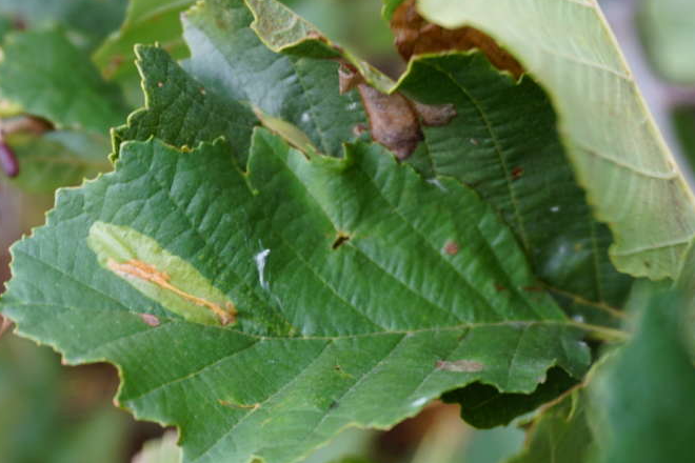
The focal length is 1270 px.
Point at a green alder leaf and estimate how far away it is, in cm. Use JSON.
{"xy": [283, 296], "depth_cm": 13.1}
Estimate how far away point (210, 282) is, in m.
0.13
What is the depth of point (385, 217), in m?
0.13
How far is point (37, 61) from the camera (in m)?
0.15
